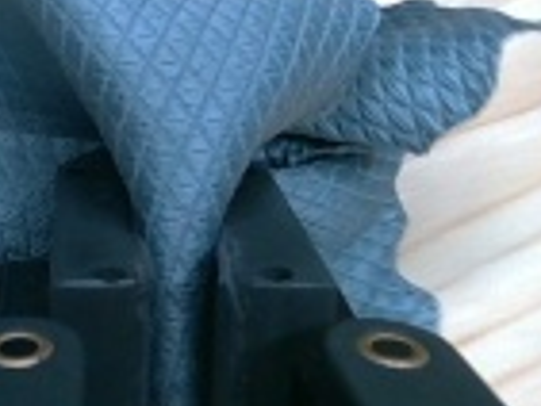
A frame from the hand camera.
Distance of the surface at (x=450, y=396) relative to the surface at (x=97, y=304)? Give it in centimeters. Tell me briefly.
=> Going straight from the surface at (x=97, y=304) to the surface at (x=450, y=396) covers 3cm.
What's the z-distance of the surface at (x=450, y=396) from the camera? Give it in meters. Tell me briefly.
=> The camera is separated from the surface at (x=450, y=396) by 0.07m.
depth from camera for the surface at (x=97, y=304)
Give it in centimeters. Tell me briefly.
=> The distance from the camera to the surface at (x=97, y=304) is 7cm.
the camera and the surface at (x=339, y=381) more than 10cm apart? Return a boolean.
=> false
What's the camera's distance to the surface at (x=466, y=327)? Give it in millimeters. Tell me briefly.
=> The surface at (x=466, y=327) lies at roughly 134mm from the camera.
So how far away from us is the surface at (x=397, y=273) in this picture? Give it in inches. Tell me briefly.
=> In this image, the depth of the surface at (x=397, y=273) is roughly 5in.
